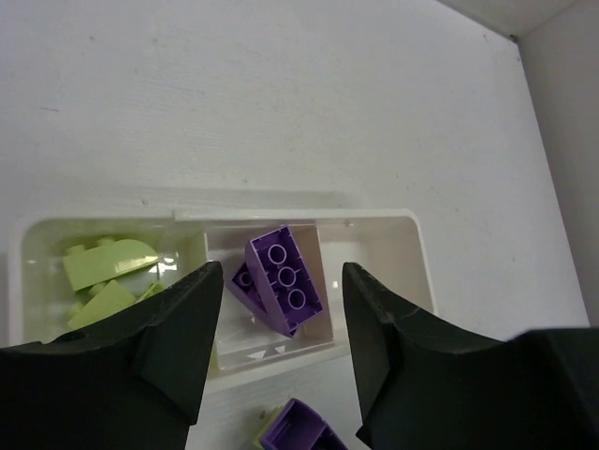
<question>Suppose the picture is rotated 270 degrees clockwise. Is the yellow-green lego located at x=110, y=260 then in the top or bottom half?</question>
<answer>bottom</answer>
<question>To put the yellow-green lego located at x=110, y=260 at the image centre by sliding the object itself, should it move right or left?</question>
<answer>right</answer>
